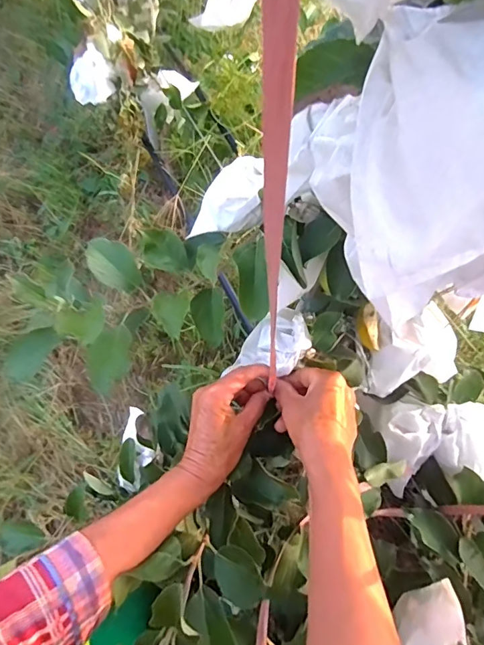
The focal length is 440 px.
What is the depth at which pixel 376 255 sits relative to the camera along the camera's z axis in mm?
237

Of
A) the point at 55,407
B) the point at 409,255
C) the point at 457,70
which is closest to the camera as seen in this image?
the point at 457,70

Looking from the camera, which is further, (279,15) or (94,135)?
(94,135)

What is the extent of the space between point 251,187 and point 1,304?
105.2 cm

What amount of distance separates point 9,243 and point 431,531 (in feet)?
4.43

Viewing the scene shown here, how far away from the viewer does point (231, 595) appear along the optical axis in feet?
1.28

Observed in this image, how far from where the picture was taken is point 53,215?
133.5cm

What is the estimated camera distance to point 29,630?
31.7 centimetres

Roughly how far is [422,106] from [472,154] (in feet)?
0.11

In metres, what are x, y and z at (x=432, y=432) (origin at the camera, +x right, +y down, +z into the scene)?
(0.229, 0.130, 0.555)

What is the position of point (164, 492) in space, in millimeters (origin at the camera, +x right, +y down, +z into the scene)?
(-71, 152, 410)

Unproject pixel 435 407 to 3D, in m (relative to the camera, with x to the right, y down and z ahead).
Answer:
(0.233, 0.099, 0.550)

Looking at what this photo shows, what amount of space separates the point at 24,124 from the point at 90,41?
892mm

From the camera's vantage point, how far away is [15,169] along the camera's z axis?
4.926ft

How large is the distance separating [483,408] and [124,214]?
83.8cm

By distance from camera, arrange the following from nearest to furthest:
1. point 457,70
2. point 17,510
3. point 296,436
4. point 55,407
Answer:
point 457,70 < point 296,436 < point 17,510 < point 55,407

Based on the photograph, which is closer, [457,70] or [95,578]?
[457,70]

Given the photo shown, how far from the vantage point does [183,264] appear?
1.752ft

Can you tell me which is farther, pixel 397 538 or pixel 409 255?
pixel 397 538

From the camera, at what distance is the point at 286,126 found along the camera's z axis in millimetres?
149

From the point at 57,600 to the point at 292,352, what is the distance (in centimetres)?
28.7

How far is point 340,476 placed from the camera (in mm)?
371

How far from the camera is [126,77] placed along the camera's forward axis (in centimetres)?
82.3
